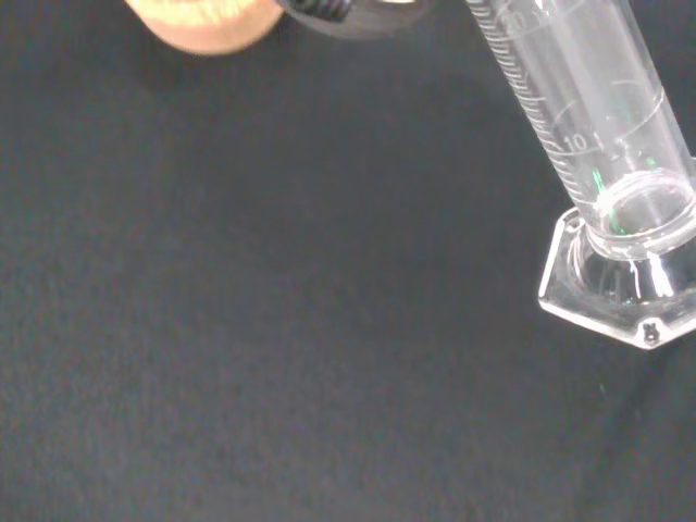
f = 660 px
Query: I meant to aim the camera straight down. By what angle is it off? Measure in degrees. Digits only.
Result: 3
